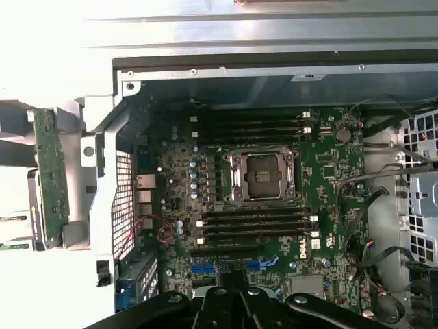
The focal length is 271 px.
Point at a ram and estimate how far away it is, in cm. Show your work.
Location: (51, 175)
Edge pixels: (45, 109), (58, 244)
Apparent size = sqrt((58 - 45)**2 + (244 - 109)**2) = 136 px
True size ~ 16.2 cm
Depth = focal length * true size / apparent size = 271 * 16.2 / 136 = 32.3 cm
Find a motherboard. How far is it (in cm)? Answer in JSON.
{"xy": [328, 172], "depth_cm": 36.7}
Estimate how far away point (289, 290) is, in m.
0.360
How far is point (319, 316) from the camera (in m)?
0.089
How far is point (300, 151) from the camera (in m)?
0.367
